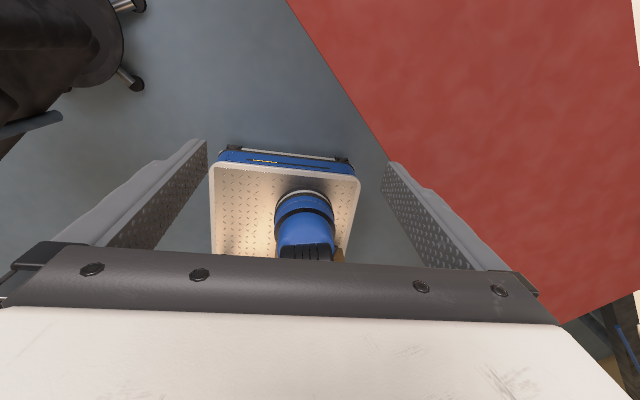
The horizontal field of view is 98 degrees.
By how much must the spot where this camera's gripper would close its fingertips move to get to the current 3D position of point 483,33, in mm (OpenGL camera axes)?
(241, 205, -180)

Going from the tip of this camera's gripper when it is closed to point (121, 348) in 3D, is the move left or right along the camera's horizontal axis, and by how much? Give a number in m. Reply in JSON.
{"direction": "left", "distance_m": 0.020}

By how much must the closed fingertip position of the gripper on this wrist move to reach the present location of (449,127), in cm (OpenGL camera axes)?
(22.2, 9.1, -24.0)

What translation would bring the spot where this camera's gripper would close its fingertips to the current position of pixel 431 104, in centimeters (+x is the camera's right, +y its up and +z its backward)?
(18.5, 12.1, -22.1)

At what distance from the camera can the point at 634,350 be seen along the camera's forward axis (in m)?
0.82

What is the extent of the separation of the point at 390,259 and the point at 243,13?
131.4 centimetres

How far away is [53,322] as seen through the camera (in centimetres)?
5.3

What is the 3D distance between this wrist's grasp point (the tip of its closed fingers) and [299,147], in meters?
1.03

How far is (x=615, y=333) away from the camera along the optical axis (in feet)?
2.63

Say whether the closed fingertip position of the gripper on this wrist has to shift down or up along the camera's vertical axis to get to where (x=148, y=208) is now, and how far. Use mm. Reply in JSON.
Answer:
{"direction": "down", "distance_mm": 28}

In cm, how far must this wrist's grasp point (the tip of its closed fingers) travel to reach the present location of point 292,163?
82.8

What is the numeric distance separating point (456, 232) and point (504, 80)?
409 millimetres

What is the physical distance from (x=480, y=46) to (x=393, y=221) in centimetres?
110.1

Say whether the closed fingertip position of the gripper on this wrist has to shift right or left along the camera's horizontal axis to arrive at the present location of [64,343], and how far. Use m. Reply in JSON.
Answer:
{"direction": "left", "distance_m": 0.030}

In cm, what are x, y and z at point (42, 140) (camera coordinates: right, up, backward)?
(-110.4, 23.7, -111.4)

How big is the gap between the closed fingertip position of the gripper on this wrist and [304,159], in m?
0.89

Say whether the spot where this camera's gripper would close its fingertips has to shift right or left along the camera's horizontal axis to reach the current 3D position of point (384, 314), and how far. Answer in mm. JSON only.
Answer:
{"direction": "right", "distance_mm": 31}

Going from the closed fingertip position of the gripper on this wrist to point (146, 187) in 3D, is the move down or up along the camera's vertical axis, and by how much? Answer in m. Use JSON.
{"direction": "down", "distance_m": 0.019}

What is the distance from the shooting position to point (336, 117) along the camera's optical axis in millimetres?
1161

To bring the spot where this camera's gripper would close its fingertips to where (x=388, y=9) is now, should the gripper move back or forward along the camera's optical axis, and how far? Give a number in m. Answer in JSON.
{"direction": "forward", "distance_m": 0.158}
